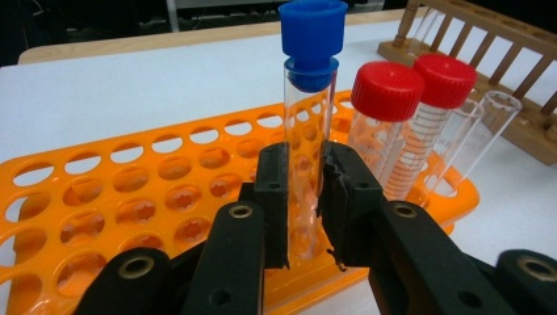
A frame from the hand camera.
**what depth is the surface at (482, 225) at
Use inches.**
roughly 8.0 in

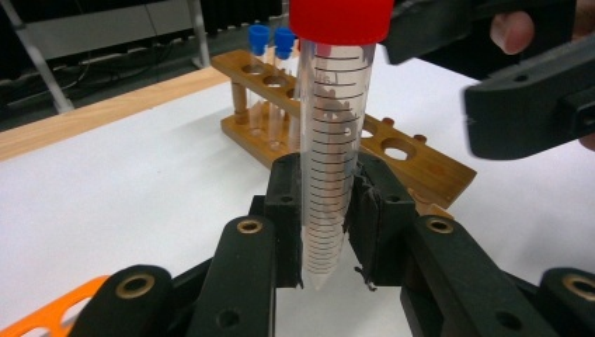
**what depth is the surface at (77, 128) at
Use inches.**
roughly 14.7 in

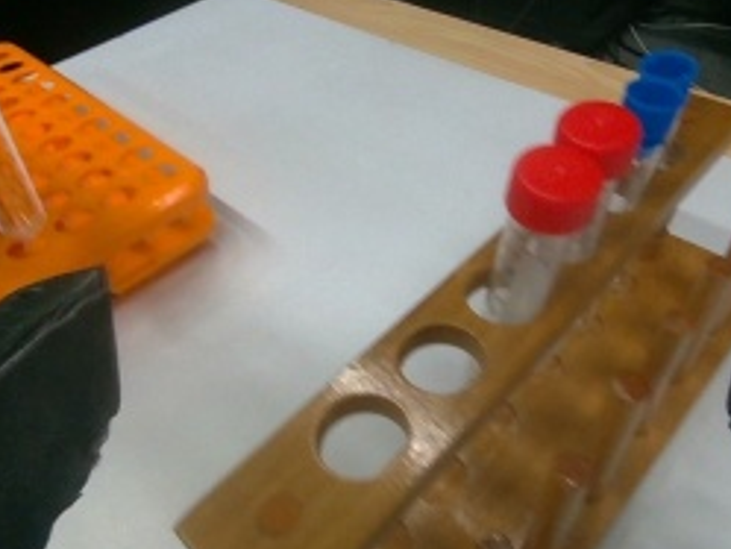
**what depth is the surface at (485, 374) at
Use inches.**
roughly 6.5 in

